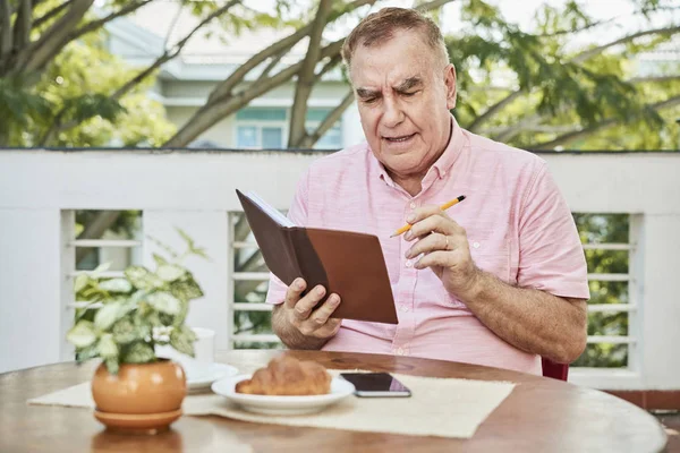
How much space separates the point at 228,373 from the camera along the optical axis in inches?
65.9

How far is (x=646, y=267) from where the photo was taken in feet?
12.5

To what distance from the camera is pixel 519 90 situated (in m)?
5.55

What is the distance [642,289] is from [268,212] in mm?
2327

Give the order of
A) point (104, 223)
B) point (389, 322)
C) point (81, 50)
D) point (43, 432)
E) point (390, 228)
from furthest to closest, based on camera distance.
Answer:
point (81, 50) → point (104, 223) → point (390, 228) → point (389, 322) → point (43, 432)

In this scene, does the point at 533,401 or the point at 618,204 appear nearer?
the point at 533,401

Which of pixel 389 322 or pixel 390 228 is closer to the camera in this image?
pixel 389 322

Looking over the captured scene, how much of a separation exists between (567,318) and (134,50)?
1423 centimetres

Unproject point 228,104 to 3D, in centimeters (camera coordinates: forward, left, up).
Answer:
(539, 60, 65)

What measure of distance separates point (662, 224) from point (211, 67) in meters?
12.9

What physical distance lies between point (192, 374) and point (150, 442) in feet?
1.00

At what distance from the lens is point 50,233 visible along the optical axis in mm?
3764

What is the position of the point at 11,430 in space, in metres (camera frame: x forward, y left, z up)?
(1.35, 0.44, -0.27)

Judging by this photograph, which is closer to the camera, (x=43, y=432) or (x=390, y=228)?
(x=43, y=432)

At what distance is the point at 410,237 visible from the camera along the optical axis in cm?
190

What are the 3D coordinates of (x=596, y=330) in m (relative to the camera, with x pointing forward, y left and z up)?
(7.21, -1.83, -0.74)

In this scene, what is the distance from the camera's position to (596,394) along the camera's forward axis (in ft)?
5.29

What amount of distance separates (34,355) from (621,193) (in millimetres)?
2273

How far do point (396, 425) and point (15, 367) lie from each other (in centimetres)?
272

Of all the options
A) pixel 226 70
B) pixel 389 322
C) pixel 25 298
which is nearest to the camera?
pixel 389 322

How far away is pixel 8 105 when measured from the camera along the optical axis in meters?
4.48

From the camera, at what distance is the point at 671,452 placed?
3275mm

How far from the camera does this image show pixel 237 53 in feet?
57.3
